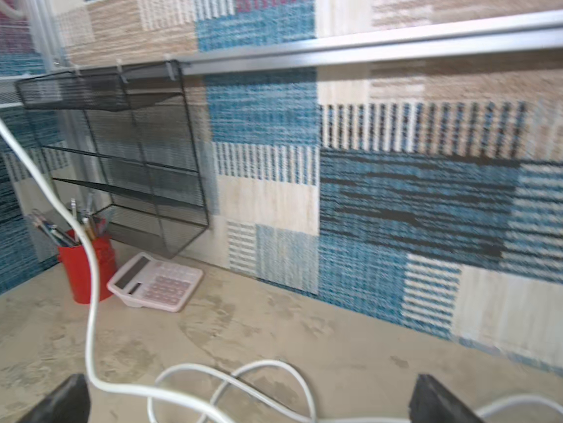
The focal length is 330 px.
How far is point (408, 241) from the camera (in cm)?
49.1
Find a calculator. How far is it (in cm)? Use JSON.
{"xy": [150, 282], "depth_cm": 63.4}
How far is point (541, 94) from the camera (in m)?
0.356
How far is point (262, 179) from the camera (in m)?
0.601
